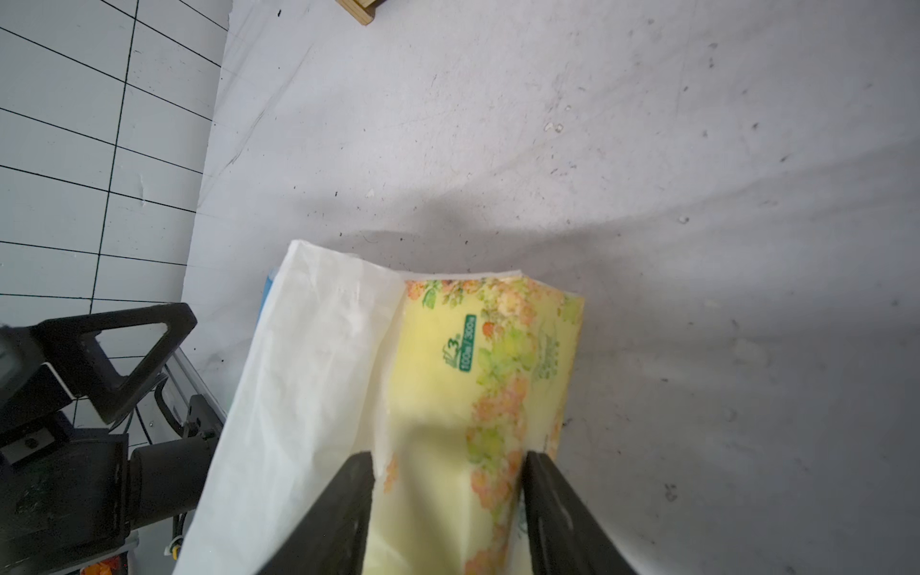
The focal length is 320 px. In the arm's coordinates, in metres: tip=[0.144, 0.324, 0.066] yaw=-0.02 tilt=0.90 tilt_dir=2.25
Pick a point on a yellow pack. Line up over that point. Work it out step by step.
Yellow pack: at (438, 378)
Spot straight below the gripper: (451, 471)
Gap right in the image ≈ 0.001 m
Gap up in the image ≈ 0.025 m
Image right, in the arm's axes = (cos(yaw), sin(yaw)) = (cos(-0.02), sin(-0.02)) = (1.000, -0.020)
Image up, in the arm's axes = (-sin(yaw), cos(yaw)) = (0.020, 1.000)
Move = gap right · image right + gap up · image up = 0.001 · (1.000, -0.020) + 0.025 · (0.020, 1.000) = (0.002, 0.025) m
Target = tip + move = (0.144, 0.324) + (0.002, 0.025) = (0.146, 0.349) m
Distance to move = √(0.002² + 0.025²) = 0.025 m
Lined up already (within 0.02 m)? 0.025 ≥ 0.02, so no
